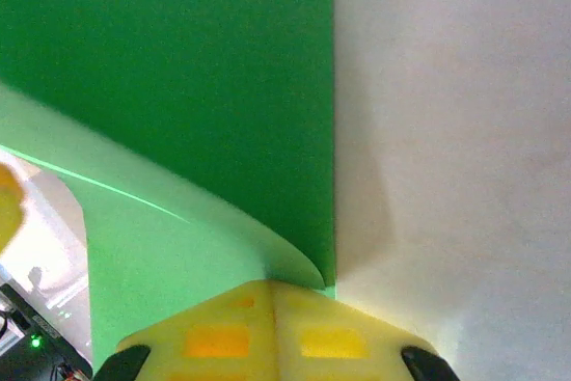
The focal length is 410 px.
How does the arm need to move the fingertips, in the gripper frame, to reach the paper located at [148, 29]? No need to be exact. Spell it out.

one inch to the left / two inches up / zero inches forward

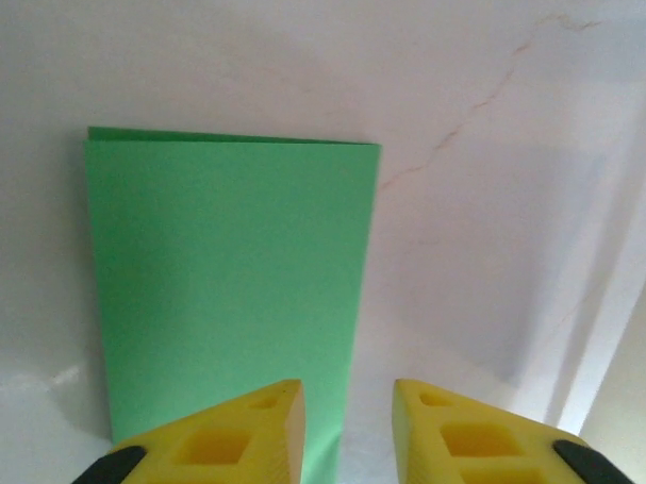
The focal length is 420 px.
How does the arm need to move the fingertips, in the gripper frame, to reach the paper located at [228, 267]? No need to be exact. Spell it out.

one inch to the left / zero inches up / two inches forward

